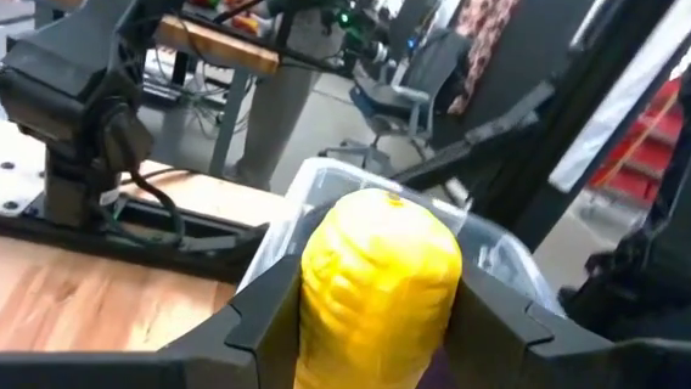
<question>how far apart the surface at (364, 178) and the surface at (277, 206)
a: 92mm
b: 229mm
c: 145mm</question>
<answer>b: 229mm</answer>
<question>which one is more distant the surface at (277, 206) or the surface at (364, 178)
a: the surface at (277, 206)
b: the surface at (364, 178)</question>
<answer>a: the surface at (277, 206)</answer>
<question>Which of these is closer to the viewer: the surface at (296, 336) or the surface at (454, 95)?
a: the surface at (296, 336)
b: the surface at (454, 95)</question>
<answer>a: the surface at (296, 336)</answer>
